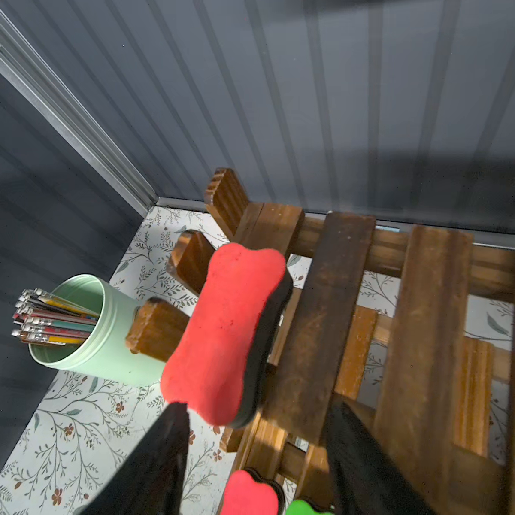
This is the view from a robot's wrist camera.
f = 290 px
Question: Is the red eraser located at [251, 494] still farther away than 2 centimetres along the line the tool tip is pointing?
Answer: yes

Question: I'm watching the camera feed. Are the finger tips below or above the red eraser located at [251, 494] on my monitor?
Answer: above

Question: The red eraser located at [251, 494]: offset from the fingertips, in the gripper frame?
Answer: left: 0.6 centimetres, then down: 13.5 centimetres, then forward: 4.3 centimetres

